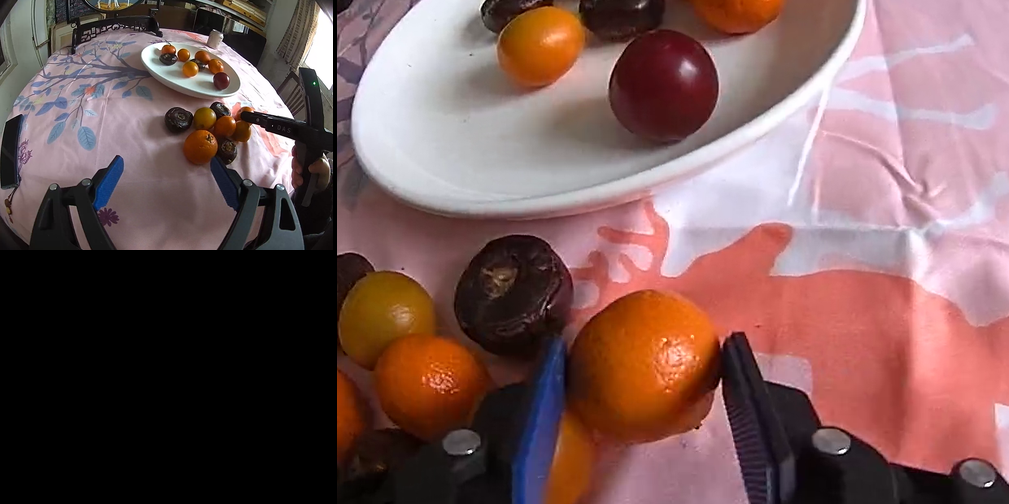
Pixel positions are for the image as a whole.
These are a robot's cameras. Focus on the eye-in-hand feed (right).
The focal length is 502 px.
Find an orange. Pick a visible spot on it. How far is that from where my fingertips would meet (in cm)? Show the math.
Where the fingertips would meet: at (652, 359), depth: about 12.9 cm
Orange: at (645, 366), depth: about 10.7 cm
Forward = object depth - fingertip depth = 10.7 - 12.9 = -2.2 cm
Right of the fingertips: about -0.2 cm
Down from the fingertips: about -0.5 cm
Distance = sqrt(forward^2 + right^2 + down^2) = sqrt((-2.2)^2 + (-0.2)^2 + (-0.5)^2) = 2.3 cm
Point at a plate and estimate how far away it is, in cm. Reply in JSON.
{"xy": [427, 147], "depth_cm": 21.5}
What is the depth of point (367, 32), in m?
0.366
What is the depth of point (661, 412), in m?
0.107
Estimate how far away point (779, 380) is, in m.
0.131
